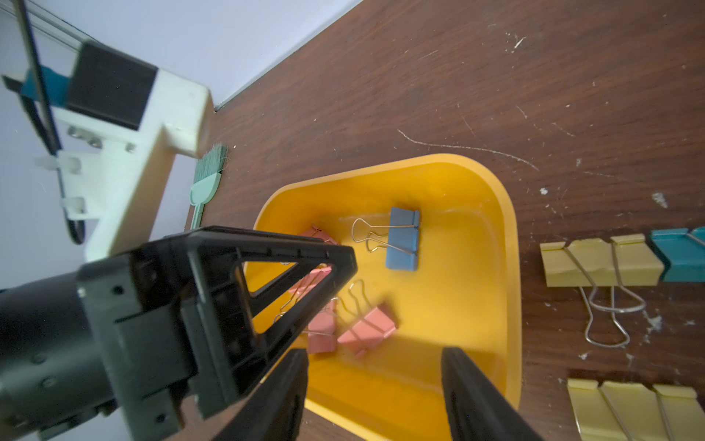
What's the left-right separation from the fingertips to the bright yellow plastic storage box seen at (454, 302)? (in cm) right by 7.1 centimeters
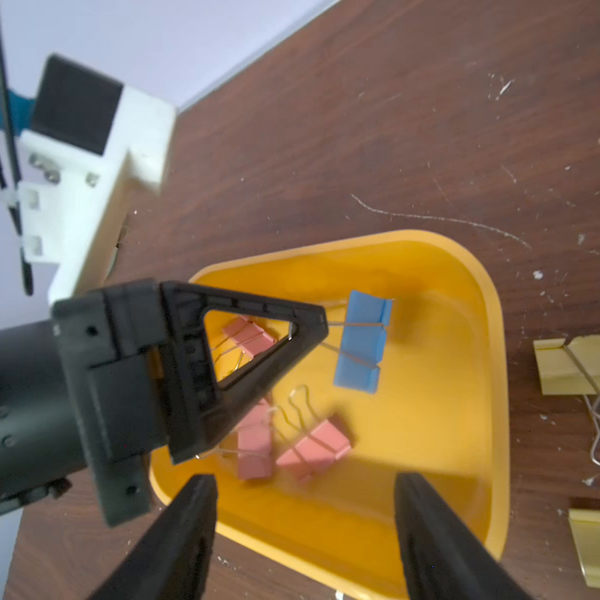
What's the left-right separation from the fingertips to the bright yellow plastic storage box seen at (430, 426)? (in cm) right by 8.6 centimeters
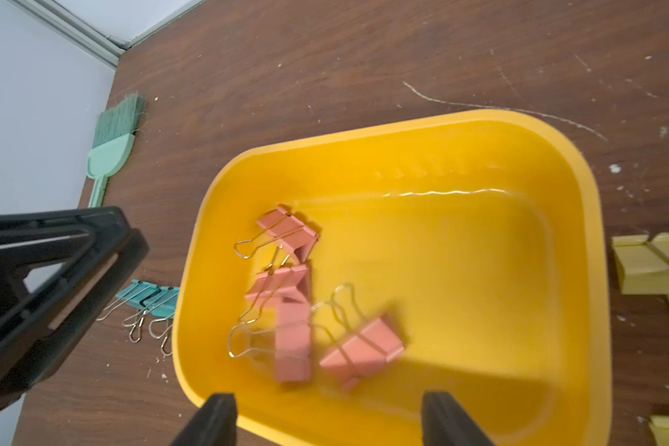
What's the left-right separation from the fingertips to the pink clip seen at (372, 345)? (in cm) right by 3.8 centimeters
